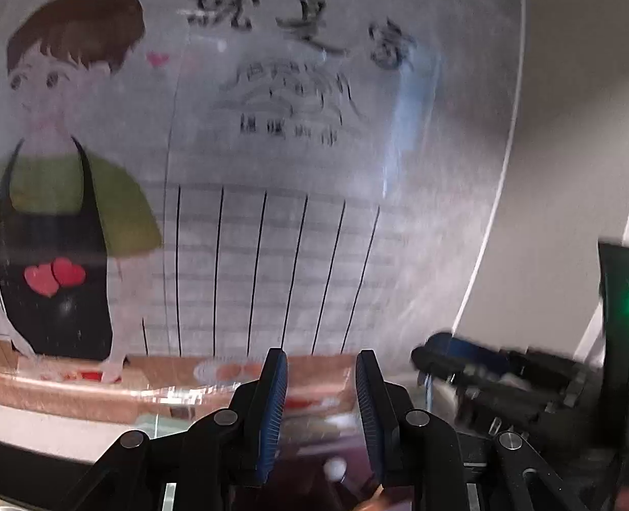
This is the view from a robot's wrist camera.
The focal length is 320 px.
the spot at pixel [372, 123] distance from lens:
29.6 cm.
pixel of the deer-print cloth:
No deer-print cloth in view.
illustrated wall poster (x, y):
[216, 134]
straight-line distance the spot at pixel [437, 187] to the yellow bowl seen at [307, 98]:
Yellow bowl not visible.
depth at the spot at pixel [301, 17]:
23.4 cm.
